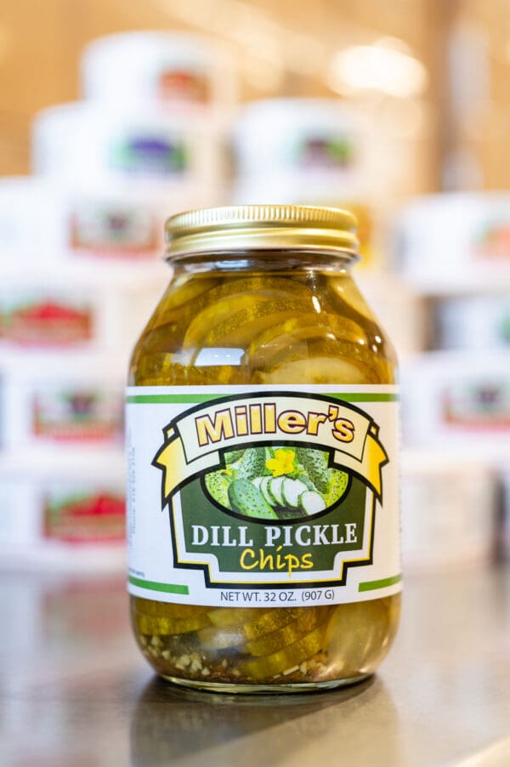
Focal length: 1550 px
- If you measured the pickle chip at pixel x=316, y=372 with a tape, what would you get along its longest side? No need to be exact.
- around 0.04 m
- Which item takes up more length in the real world, the gold metal lid at pixel x=262, y=229 or the jar of pickles at pixel x=263, y=460?
- the jar of pickles
- For my lab report, what is the width of the jar of pickles at pixel x=263, y=460? No need to be exact.
- around 0.09 m
- Looking at this photo, what's the depth of the sliced pickle at pixel x=239, y=301? No need to be exact.
- around 0.56 m
- What does the sliced pickle at pixel x=239, y=301 measure lengthwise? No need to be exact.
- around 0.04 m
- Can you tell how far the gold metal lid at pixel x=262, y=229 is from the camera? No need to be exact.
- around 0.55 m
